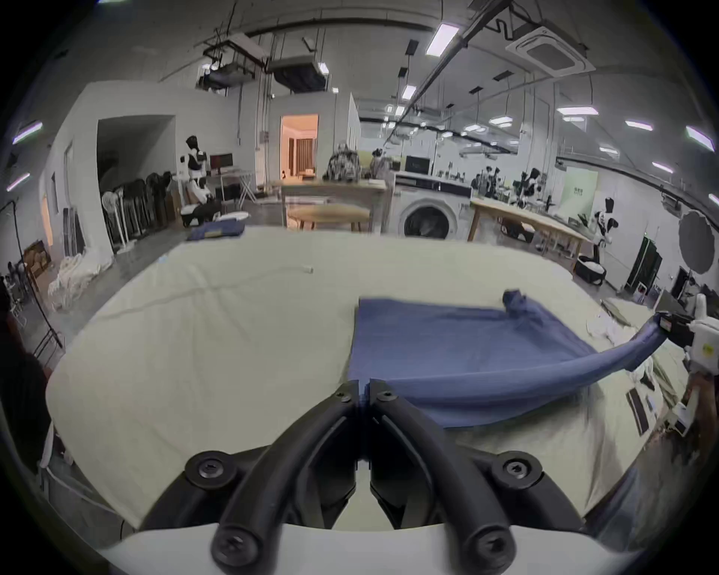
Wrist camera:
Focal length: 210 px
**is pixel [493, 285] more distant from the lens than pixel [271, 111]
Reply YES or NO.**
NO

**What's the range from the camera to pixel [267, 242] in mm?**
799

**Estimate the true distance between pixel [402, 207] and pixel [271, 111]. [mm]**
6143

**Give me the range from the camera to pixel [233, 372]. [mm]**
312

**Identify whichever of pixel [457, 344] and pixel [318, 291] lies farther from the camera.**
pixel [318, 291]

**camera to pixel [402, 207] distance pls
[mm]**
1414

